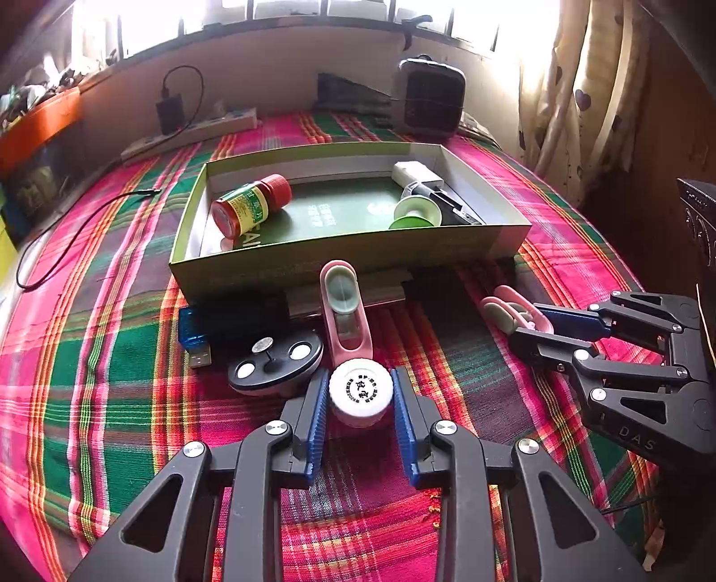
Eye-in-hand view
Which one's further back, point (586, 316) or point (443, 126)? point (443, 126)
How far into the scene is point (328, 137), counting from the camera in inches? 12.6 inches
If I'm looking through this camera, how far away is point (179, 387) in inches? 4.6 inches
